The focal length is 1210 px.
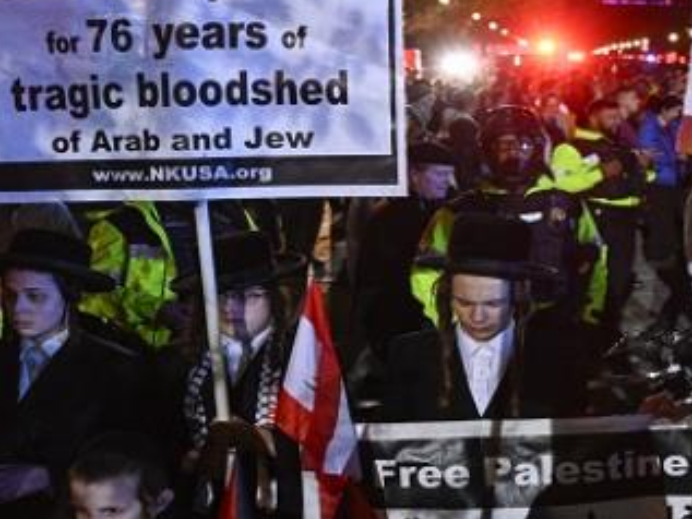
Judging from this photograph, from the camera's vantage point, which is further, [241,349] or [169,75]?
[241,349]

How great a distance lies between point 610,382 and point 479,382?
2.38 meters

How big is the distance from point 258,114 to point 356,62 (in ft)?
1.26

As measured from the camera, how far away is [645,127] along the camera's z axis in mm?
13761

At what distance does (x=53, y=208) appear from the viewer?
6.77 metres

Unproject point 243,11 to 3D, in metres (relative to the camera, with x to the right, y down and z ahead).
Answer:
(-0.34, -0.84, 4.17)

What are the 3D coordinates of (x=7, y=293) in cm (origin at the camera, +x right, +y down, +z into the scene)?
(-122, 12, 475)

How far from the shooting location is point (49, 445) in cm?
450

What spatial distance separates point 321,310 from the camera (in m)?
3.80

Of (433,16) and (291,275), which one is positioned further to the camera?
(433,16)

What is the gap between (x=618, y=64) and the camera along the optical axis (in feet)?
163

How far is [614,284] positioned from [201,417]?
6089 mm

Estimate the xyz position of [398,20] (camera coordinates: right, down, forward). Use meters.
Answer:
(0.18, -0.80, 4.04)

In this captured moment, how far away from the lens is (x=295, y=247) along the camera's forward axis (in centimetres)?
1177

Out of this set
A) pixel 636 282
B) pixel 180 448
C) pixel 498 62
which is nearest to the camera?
pixel 180 448

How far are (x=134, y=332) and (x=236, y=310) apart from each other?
1.61 meters

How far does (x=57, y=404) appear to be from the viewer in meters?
4.58

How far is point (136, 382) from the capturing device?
15.5 feet

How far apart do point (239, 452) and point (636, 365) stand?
3673mm

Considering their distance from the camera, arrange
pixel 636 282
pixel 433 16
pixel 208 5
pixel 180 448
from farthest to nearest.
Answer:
pixel 433 16 → pixel 636 282 → pixel 180 448 → pixel 208 5

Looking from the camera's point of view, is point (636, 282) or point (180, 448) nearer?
point (180, 448)

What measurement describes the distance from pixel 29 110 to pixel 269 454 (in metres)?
1.43

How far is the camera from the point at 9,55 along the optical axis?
4.35 meters
